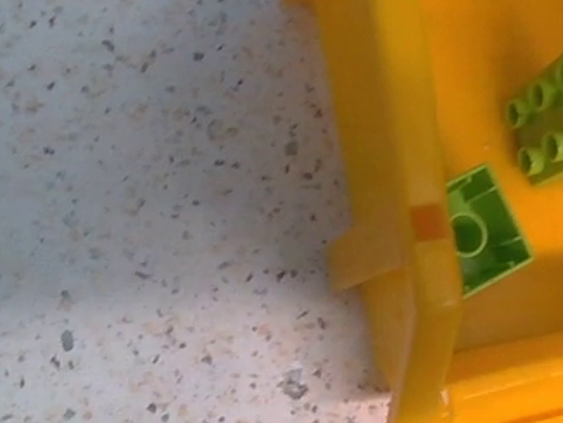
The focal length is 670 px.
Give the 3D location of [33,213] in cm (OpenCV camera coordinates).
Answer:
(-6.8, 0.1, 19.6)

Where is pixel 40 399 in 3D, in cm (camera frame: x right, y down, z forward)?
(-6.5, 5.1, 18.5)

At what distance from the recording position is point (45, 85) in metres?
0.204

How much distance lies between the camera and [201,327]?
19.5 centimetres

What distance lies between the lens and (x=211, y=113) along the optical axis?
0.210 m

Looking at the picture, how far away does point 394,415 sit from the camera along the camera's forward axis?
14.9cm

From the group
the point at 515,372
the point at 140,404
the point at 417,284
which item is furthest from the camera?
the point at 140,404

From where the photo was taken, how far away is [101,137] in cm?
20.3

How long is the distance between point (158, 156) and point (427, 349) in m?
0.105

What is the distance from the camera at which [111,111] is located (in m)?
0.205

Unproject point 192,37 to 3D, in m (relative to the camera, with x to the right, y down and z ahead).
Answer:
(-0.026, -0.052, 0.214)

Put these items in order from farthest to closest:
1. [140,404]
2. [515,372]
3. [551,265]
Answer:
1. [551,265]
2. [140,404]
3. [515,372]

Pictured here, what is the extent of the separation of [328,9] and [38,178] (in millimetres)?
96

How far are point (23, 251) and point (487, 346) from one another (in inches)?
5.30

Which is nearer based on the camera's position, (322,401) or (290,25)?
(322,401)

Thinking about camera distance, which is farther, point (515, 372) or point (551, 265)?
point (551, 265)

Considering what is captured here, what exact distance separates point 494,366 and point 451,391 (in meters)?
0.016

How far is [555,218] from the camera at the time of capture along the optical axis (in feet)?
0.707

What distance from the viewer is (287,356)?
19.7 cm

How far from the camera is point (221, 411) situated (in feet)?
0.626

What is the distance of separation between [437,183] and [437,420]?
0.060 meters

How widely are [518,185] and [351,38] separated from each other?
75 millimetres

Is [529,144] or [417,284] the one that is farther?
[529,144]
